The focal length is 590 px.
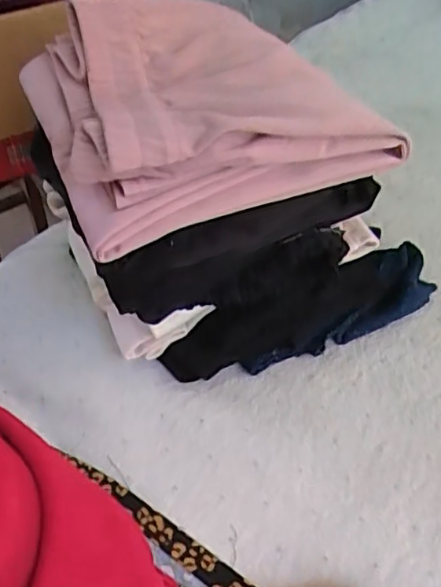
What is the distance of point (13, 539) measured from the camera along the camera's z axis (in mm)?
252

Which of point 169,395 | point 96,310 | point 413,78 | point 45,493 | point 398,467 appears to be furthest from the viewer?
point 413,78

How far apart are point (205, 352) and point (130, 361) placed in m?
0.07

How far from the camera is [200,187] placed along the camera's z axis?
1.369 feet

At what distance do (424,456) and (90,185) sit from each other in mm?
327

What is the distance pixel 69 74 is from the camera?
19.20 inches

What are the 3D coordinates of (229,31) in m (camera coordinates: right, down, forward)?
(0.007, -0.225, 0.527)

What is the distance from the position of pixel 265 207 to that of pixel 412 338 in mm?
198

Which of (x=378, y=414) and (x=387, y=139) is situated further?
(x=378, y=414)

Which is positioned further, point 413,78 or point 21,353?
point 413,78

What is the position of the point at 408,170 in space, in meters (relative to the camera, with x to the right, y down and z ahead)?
(0.215, -0.140, 0.701)

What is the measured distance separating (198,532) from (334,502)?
0.10 metres

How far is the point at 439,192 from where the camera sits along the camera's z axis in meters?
0.68

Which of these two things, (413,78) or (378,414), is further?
(413,78)

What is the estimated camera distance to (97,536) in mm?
283

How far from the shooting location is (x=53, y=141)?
1.593ft

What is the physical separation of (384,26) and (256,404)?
2.358 feet

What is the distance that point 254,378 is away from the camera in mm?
511

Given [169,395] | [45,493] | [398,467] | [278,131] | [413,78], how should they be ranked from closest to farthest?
[45,493]
[278,131]
[398,467]
[169,395]
[413,78]

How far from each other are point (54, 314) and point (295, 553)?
299 mm

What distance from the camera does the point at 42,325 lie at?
1.777 ft

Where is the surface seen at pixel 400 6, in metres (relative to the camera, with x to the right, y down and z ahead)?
(0.280, -0.447, 0.970)

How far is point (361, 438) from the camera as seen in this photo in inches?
18.57
